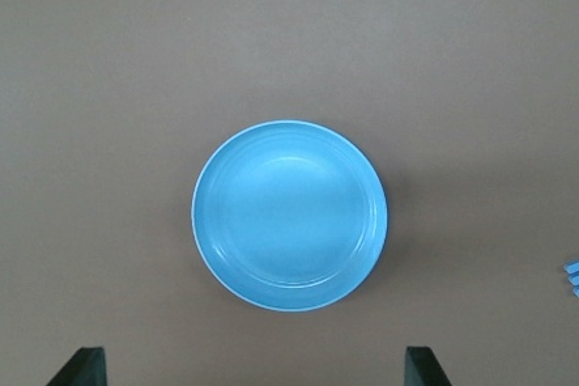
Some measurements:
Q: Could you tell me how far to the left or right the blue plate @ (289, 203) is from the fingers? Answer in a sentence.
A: The left/right displacement of the blue plate @ (289, 203) relative to the tool tip is 0.010 meters to the right.
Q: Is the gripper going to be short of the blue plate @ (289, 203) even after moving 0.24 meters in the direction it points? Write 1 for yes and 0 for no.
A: 1
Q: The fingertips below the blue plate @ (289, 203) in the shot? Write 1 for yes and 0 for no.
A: 1.
